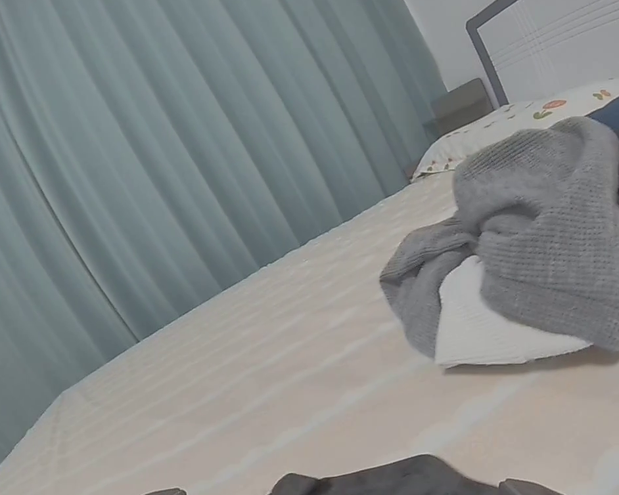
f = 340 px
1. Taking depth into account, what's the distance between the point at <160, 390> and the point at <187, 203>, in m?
0.9 m
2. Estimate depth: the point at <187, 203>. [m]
1.3 m
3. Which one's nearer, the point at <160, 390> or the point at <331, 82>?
the point at <160, 390>
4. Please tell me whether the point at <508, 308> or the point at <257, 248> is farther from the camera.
the point at <257, 248>
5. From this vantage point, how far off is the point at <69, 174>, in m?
1.2 m
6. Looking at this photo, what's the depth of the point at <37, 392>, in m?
1.2 m
